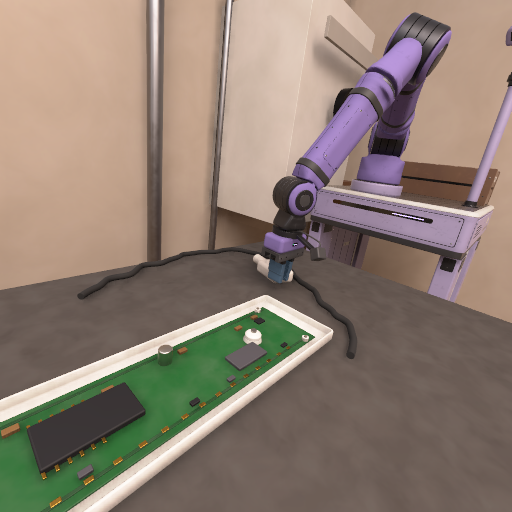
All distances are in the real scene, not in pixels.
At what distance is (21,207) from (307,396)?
1.26 metres

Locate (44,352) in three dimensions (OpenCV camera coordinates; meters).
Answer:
(-0.304, 0.139, 0.401)

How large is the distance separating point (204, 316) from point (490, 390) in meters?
0.49

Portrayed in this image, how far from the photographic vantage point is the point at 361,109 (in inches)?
21.61

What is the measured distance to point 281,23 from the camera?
1.20 metres

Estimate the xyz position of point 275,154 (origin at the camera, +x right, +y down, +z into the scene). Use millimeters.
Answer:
(93, -485, 1332)

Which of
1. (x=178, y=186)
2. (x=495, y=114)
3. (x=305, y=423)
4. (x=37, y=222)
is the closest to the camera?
(x=305, y=423)

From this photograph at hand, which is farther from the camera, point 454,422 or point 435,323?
point 435,323

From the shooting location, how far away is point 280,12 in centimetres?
119.6

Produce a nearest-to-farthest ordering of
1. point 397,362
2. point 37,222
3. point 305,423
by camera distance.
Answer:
point 305,423
point 397,362
point 37,222

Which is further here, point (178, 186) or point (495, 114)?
point (495, 114)

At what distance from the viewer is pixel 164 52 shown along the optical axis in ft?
4.21

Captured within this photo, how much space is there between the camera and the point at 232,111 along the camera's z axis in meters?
1.48

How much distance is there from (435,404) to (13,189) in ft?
4.64

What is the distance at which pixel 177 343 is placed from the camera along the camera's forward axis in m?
0.45

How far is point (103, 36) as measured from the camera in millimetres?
1102

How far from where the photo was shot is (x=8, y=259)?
1.10 metres

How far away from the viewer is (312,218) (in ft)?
3.94

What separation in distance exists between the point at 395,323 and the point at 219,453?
46.7cm

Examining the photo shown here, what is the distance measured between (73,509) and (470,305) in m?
2.33

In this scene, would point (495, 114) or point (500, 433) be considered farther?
point (495, 114)

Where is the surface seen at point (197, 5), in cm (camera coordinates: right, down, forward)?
(-27.7, -118.8, 132.3)

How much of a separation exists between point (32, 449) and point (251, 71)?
154.0 centimetres
